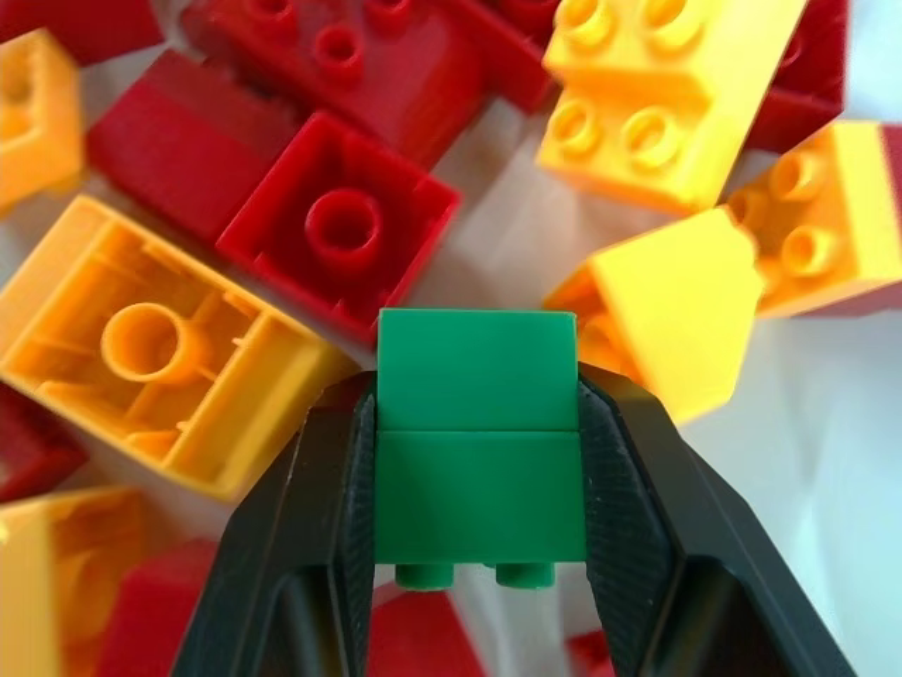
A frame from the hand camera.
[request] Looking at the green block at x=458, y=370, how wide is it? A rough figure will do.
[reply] approx. 2 cm
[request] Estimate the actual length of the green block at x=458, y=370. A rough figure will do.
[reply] approx. 3 cm
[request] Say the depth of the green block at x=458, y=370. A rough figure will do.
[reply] approx. 9 cm
